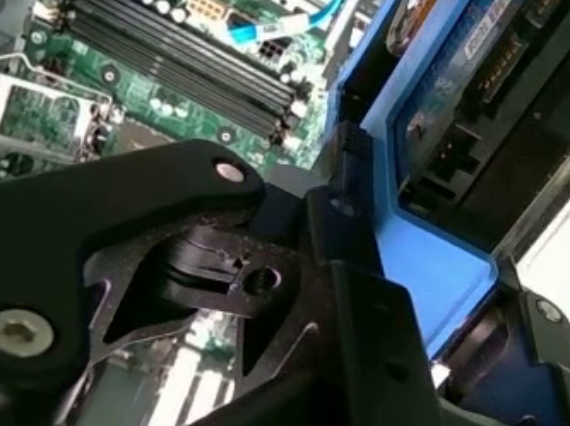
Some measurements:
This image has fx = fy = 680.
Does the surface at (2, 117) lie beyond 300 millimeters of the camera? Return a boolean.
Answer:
True
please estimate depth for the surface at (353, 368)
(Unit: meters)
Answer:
0.079 meters
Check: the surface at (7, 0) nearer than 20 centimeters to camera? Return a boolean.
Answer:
False
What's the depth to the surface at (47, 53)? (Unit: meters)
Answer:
0.412 meters
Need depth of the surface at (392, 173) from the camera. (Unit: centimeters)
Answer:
14.1 centimeters
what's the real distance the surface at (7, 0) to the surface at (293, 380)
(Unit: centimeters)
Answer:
39.1 centimeters
